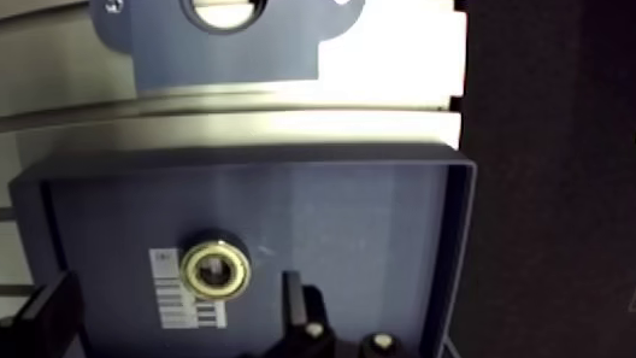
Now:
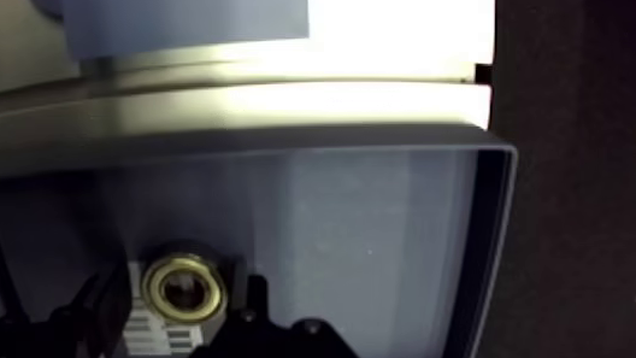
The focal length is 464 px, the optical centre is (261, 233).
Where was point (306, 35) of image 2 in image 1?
[316, 77]
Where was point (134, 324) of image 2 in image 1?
[170, 301]
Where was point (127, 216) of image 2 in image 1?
[170, 211]
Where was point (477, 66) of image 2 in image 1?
[451, 97]
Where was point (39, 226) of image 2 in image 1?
[95, 217]
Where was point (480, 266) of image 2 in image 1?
[449, 257]
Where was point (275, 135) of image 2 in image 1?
[290, 151]
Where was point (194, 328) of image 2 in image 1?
[219, 303]
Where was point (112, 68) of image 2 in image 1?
[162, 93]
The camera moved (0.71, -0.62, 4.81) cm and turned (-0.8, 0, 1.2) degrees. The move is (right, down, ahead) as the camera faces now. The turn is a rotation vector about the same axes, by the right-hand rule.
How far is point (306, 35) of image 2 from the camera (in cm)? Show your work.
Match in image 1: (316, 77)
Lens distortion: too large to triangulate
Depth: about 12.6 cm
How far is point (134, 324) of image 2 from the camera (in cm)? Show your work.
Match in image 1: (170, 301)
Lens distortion: small
With the camera's turn undone = (170, 301) rotated by (0.8, 0, -1.2) degrees = (172, 296)
Shift in x = 172 - 134 = 38 px
Pixels from centre = 172 - 261 = -89 px
Depth = (focal length * move right - pixels from centre * move ahead) / shift = (464 * 0.71 - (-89) * 4.81) / 38 = (329.44 - (-428.09)) / 38 = 757.53 / 38 = 19.9 cm
